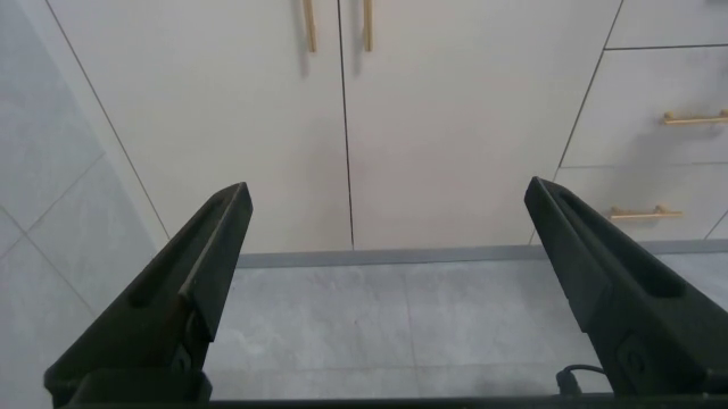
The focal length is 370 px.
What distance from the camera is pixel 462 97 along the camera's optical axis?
0.629 meters

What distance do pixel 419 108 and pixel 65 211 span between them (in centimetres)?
59.4

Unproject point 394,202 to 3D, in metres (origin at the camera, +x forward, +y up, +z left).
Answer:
(0.785, 0.015, -0.067)

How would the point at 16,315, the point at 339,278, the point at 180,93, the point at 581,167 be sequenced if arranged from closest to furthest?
the point at 16,315 < the point at 180,93 < the point at 581,167 < the point at 339,278

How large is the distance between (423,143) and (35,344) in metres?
0.675

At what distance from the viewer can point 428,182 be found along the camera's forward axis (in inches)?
29.54

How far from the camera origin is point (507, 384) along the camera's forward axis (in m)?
0.741

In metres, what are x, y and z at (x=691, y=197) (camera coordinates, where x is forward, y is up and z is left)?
(0.830, 0.029, -0.756)

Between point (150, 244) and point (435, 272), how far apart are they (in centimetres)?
67.7

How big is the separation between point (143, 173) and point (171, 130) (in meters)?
0.120

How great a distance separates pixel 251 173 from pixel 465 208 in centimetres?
45.5

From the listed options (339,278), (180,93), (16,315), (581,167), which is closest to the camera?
(16,315)

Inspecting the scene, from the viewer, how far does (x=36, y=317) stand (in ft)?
1.659

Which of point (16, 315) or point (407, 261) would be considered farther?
point (407, 261)

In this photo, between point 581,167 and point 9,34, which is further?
point 581,167

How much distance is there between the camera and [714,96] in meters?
0.660

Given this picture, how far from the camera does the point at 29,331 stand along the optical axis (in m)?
0.491

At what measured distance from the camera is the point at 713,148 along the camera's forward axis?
2.429ft

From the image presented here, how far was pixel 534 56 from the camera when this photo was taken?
0.587 metres

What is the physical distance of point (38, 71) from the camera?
52.3 centimetres

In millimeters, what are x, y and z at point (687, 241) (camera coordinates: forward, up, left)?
(941, -83, -848)

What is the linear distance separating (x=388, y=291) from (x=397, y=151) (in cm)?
38.3

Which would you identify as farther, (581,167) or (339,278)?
(339,278)
